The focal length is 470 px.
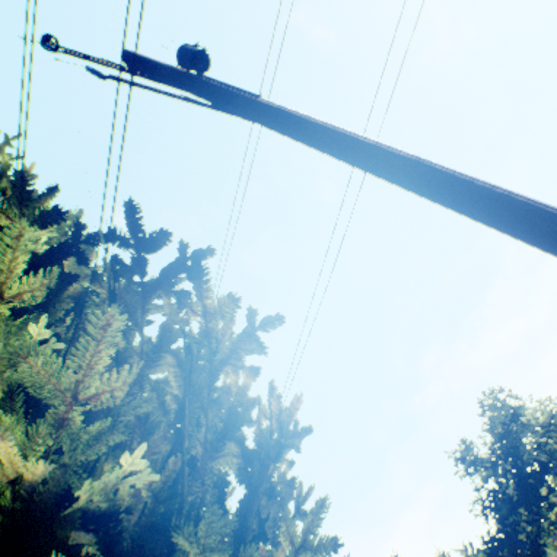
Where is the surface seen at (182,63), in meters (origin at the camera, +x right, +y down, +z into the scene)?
(-0.95, -2.25, 5.36)

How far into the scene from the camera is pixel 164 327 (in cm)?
325

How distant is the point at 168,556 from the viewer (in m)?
2.26

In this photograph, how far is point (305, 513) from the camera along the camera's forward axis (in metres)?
3.15

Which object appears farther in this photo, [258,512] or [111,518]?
[258,512]

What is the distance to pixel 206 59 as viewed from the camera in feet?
17.1

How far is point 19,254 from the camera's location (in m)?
2.43

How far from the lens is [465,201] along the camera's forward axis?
2377mm

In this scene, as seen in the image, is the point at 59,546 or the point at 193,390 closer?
the point at 59,546

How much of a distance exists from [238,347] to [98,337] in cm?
108

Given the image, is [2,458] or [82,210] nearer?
[2,458]

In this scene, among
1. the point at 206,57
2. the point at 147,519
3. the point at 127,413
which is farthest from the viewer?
the point at 206,57

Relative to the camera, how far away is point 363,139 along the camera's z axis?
310 cm

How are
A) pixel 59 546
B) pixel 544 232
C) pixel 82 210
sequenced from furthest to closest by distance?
pixel 82 210 → pixel 544 232 → pixel 59 546

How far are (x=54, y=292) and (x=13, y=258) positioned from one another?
2.70ft

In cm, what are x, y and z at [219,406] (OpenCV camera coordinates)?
(-39, 90, 332)

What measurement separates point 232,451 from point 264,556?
0.68 m

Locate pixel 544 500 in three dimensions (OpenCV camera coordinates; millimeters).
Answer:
(43345, 36325, 67720)

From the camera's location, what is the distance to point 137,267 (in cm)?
329

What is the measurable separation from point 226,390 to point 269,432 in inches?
22.2

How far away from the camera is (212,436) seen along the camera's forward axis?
2.62 m

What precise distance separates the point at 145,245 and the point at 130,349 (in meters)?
0.71

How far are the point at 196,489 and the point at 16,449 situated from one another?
0.99 metres
